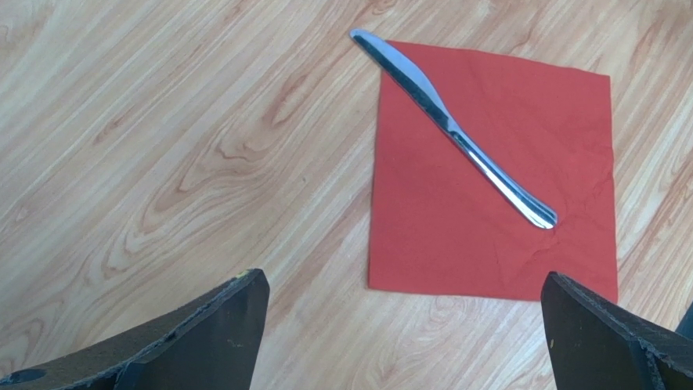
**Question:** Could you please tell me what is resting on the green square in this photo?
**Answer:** The square is actually red rather than green, and a metal knife is resting on it.

**Question:** What's the depth of the knife near (451,129) in this frame?
**Answer:** 40.5 cm

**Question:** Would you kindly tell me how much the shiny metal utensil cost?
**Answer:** I'm sorry, but I can't tell what it cost from the photo.

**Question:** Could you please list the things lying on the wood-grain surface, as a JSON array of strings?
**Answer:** ["knife", "napkin"]

